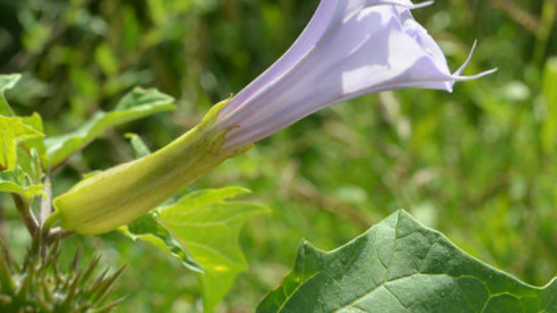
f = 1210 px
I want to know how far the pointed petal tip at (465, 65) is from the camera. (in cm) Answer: 24.2
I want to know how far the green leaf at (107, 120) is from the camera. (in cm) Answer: 26.9
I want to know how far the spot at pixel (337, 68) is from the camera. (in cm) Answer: 23.9
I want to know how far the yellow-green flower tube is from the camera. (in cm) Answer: 24.2
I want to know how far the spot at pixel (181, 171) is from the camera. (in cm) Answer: 24.3
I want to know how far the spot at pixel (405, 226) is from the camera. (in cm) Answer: 23.0
